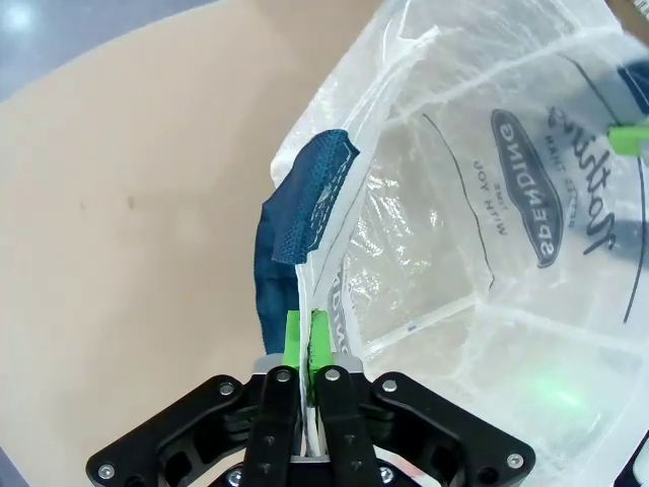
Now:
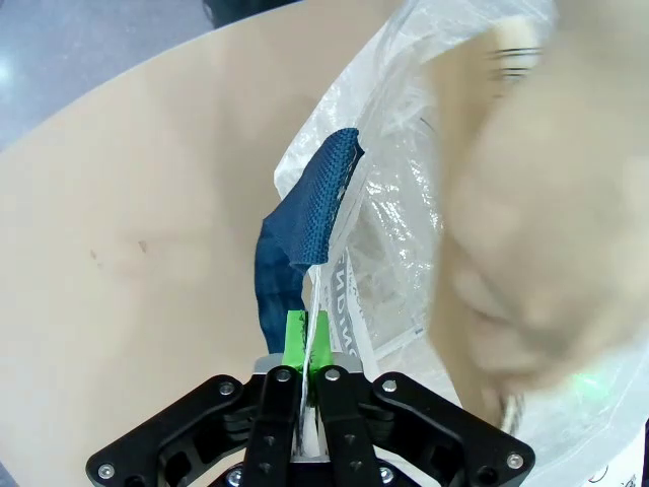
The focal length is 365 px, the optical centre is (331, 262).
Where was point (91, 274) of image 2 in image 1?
[83, 226]
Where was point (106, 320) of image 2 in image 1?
[92, 272]
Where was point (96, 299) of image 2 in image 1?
[84, 251]
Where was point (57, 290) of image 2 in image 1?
[47, 238]
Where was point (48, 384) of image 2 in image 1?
[28, 329]
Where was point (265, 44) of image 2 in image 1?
[285, 17]
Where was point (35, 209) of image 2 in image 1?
[37, 156]
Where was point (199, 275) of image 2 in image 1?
[187, 239]
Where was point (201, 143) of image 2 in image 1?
[206, 108]
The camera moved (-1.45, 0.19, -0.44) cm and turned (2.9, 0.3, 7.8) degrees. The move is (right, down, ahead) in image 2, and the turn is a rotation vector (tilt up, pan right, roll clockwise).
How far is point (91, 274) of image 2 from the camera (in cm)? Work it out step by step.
Match in image 1: (83, 226)
Lens distortion: too large to triangulate
Depth ~ 33.5 cm
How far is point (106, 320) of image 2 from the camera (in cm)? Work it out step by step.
Match in image 1: (92, 272)
Lens distortion: too large to triangulate
Depth ~ 33.7 cm
